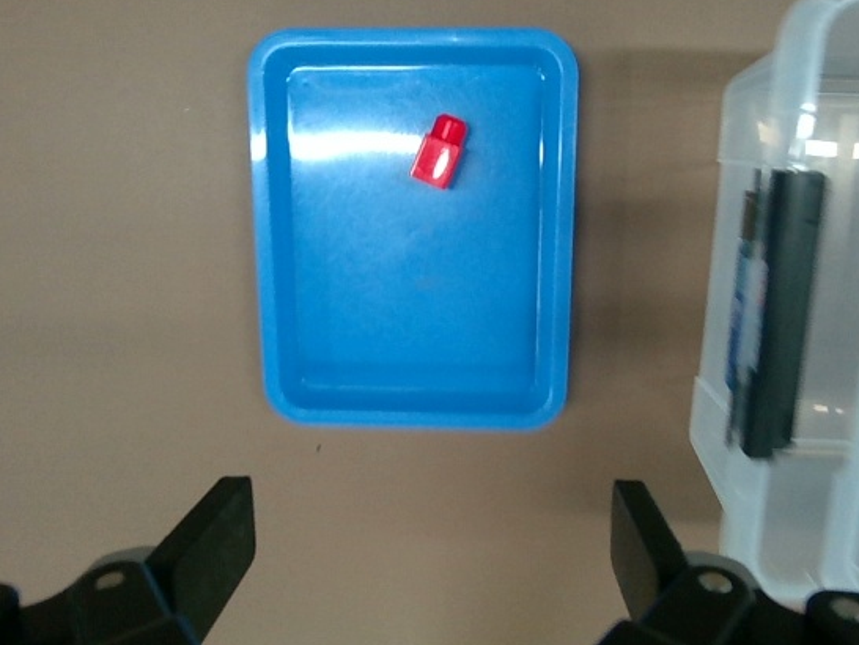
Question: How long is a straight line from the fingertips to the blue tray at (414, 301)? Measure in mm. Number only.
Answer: 385

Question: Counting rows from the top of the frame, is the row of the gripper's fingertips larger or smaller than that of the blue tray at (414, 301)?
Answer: larger

